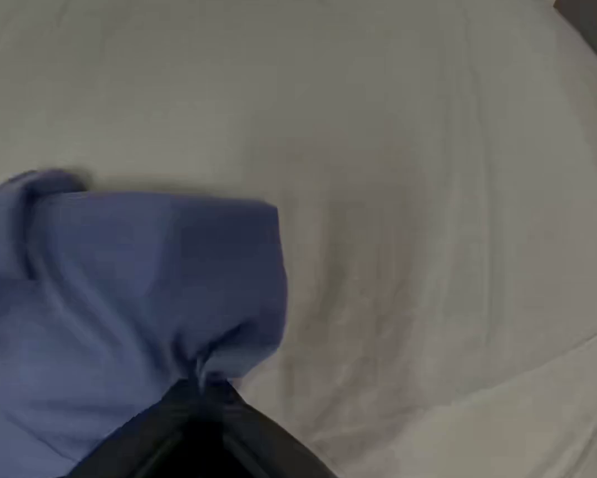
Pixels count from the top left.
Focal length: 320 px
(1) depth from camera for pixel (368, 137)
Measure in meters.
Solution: 0.181
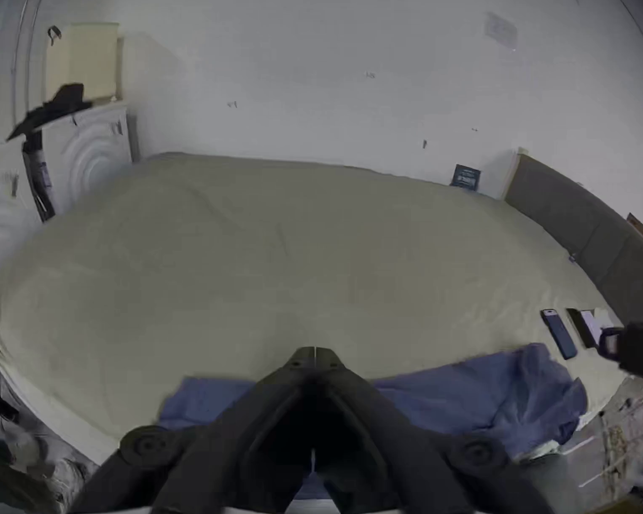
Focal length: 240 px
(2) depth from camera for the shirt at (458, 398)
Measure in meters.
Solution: 0.252
